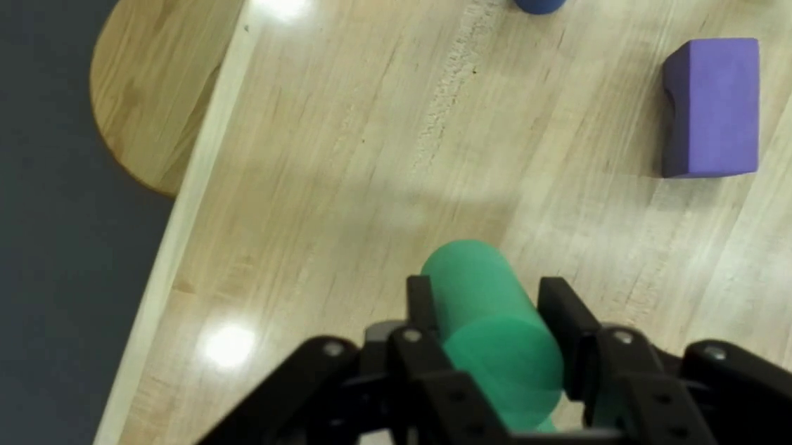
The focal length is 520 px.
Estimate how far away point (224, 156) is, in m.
0.379
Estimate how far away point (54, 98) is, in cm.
149.5
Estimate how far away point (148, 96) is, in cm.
72.5
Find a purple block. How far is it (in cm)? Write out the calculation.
Location: (722, 109)
Opposite edges: (710, 39), (710, 177)
Size in the image = 177 - 39 = 138 px
Actual size ≈ 7.9 cm
Depth = focal length × actual size / size in the image = 520 × 7.9 / 138 = 29.8 cm
